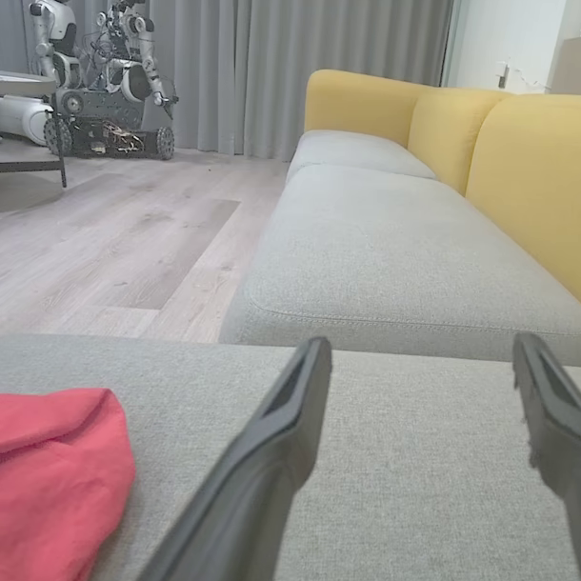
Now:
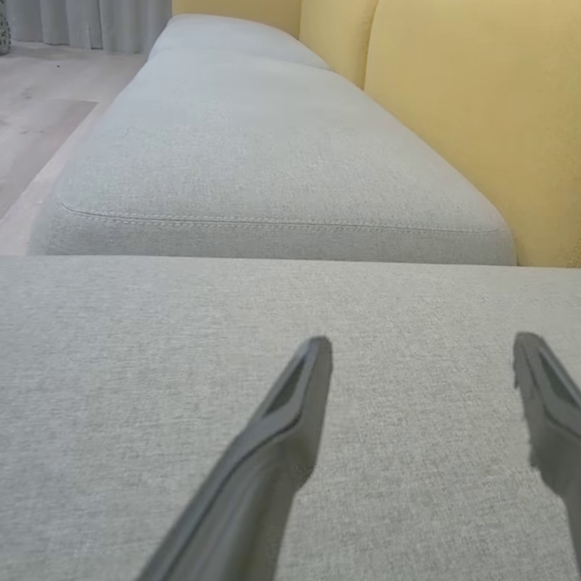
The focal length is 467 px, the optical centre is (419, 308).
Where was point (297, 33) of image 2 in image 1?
[407, 144]
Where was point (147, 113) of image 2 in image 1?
[305, 229]
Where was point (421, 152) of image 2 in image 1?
[521, 260]
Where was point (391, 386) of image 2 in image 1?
[515, 462]
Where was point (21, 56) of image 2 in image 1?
[181, 161]
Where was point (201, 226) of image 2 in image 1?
[352, 324]
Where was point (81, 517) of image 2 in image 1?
[333, 525]
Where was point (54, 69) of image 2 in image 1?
[206, 172]
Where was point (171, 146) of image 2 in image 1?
[329, 258]
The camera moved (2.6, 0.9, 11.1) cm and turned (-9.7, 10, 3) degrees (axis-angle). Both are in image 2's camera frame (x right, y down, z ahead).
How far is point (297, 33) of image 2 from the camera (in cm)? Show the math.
Match in image 1: (407, 144)
Lens distortion: small
With the camera's turn undone = (407, 144) rotated by (9.7, -10, -3) degrees = (308, 47)
Shift in y = 47 - 33 = 14 px
Pixels from centre = 47 - 308 = -261 px
Depth = (focal length · move down - pixels from centre · move ahead) / shift = (467 · 0.9 - (-261) · 11.1) / 14 = (420.3 - (-2897.1)) / 14 = 3317.4 / 14 = 237.0 cm
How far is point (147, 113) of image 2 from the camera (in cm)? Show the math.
Match in image 1: (305, 229)
Lens distortion: too large to triangulate
Estimated depth ≈ 63.3 cm
